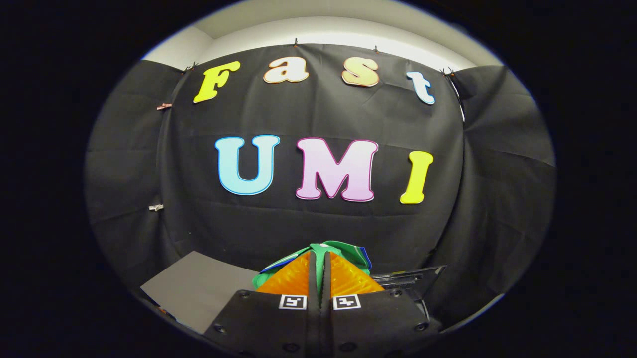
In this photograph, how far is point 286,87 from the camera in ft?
2.127

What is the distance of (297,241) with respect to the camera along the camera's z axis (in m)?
0.784

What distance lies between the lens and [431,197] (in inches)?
29.97

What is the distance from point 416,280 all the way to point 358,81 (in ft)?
3.243

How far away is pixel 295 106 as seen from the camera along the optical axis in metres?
0.671

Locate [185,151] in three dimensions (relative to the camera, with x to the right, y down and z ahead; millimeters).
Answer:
(-777, -226, 671)

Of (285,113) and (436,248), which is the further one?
(436,248)

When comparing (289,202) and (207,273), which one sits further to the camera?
(289,202)

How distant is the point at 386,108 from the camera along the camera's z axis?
0.682 meters

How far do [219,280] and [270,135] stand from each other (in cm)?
68.1

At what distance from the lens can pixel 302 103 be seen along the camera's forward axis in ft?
2.197

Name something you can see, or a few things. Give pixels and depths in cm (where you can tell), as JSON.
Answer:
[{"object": "flat board", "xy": [194, 291]}, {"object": "booth wall", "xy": [318, 219], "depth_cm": 77.0}, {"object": "bunched garment", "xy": [343, 247]}, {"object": "tilted lid panel", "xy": [413, 278], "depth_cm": 34.9}]

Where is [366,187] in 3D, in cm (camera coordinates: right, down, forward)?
(20.7, 0.8, 74.3)

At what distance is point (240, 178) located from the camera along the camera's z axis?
71.9 cm

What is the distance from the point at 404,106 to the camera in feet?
2.235

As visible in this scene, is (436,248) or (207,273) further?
(436,248)

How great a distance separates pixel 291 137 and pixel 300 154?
9.9cm

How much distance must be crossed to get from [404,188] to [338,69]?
0.794 metres
